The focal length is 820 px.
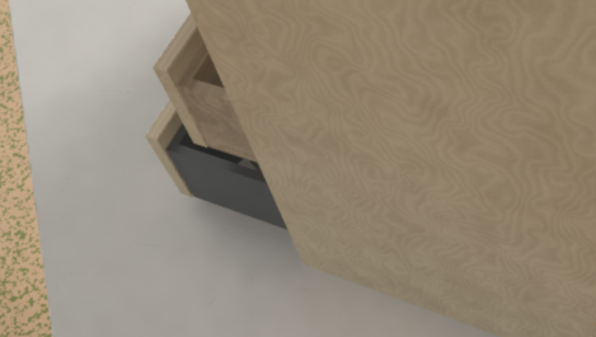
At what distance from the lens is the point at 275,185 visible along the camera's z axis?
1.903 feet

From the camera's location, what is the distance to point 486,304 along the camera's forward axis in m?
0.589

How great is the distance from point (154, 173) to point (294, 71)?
37.0cm

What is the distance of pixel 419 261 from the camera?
0.578 m

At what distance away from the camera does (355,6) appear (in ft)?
1.196

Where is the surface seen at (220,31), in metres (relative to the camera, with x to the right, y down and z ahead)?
(-0.041, -0.073, 0.437)

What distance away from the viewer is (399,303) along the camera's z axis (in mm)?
663

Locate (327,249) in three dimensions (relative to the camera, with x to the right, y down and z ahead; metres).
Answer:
(0.023, 0.063, 0.642)

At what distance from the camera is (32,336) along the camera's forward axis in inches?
56.81

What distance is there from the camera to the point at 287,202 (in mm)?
597

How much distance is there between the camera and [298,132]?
49.6 centimetres

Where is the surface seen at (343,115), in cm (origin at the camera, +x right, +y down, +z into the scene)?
(2.5, -3.0, 45.2)

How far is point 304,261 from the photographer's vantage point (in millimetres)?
690
